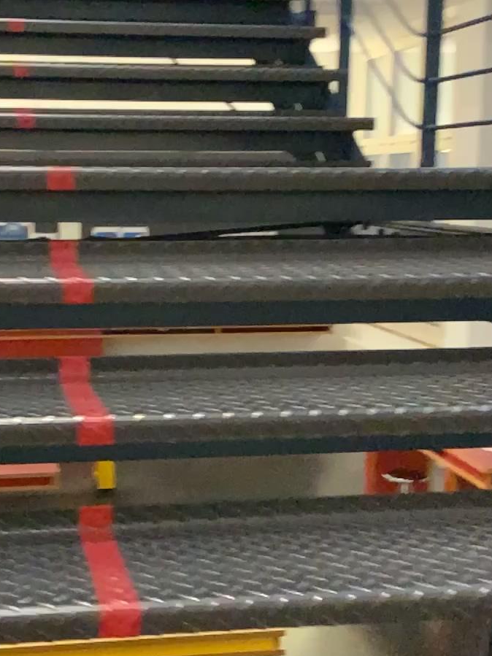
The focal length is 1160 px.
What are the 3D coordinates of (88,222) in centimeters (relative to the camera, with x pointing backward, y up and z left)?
(-226, 20, 31)

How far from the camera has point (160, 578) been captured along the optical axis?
1483 mm

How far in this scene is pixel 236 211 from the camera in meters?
2.35

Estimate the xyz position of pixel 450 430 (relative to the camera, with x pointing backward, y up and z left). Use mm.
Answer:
(-1888, -165, -327)

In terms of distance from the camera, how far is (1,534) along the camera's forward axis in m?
1.59

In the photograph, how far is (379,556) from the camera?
1.56 metres

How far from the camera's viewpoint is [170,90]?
4.08 meters

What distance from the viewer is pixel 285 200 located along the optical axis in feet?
7.87

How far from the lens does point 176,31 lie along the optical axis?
4485mm

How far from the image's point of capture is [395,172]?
2524mm

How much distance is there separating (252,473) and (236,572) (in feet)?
1.05

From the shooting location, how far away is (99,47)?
4.30 metres

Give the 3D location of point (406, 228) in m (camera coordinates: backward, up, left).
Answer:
(-2.38, 0.20, -0.32)
